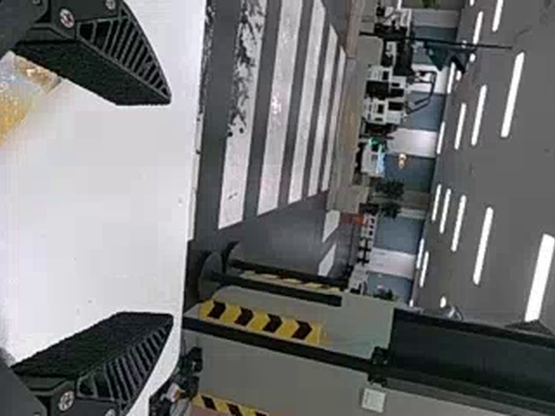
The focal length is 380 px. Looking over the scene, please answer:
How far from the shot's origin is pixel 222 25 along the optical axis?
2.174m

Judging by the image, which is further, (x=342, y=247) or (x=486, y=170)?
(x=342, y=247)

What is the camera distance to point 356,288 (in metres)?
10.166

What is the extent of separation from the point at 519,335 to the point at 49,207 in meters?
1.588

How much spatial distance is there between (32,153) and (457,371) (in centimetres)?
150.9

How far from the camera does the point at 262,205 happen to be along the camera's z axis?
10.990ft

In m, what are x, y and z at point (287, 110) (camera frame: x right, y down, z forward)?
(0.096, -0.927, 3.561)

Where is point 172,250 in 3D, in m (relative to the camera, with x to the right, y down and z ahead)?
(-0.168, 0.069, 0.626)

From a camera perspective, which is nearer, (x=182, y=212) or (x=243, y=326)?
(x=182, y=212)

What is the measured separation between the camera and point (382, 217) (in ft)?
40.089

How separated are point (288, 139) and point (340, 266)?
736.3cm

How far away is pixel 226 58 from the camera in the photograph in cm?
226.7

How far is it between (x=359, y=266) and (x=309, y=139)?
882.2 centimetres

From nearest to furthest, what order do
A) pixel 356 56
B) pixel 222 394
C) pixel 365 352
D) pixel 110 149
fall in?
pixel 110 149, pixel 365 352, pixel 222 394, pixel 356 56

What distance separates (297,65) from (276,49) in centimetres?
65.5

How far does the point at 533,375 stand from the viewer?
130.6cm

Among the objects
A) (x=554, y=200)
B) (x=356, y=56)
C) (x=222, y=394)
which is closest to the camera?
(x=222, y=394)

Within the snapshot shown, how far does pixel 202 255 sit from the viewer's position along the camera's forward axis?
2.394 meters

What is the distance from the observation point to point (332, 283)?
265.4 centimetres

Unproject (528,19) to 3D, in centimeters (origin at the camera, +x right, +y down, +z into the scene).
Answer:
(375.9, -283.4, 529.7)

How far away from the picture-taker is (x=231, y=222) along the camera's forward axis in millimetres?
2744

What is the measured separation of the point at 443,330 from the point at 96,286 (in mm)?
1353
